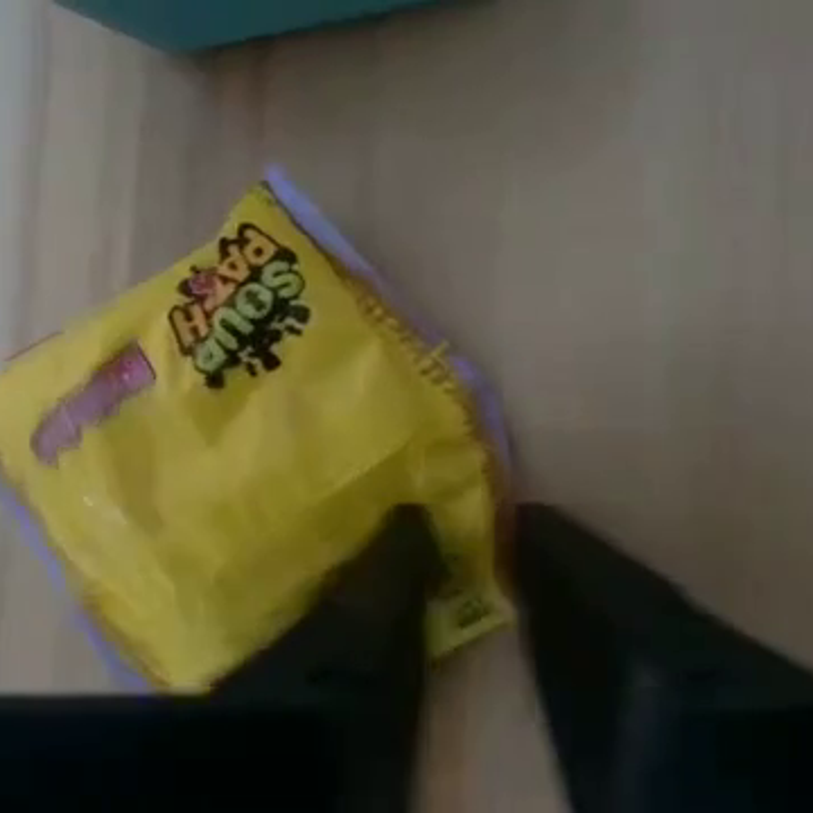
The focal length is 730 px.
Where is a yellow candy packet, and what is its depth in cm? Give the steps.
Position in the image: (197, 441)
Edge pixels: (86, 608), (450, 352)
Size in pixels = sqrt((450 - 86)**2 + (608 - 352)**2) = 445 px
Actual size ~ 6.3 cm
Distance = focal length * actual size / size in pixels = 730 * 6.3 / 445 = 10.3 cm
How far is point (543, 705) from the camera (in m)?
0.090
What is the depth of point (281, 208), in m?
0.099
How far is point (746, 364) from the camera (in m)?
0.095
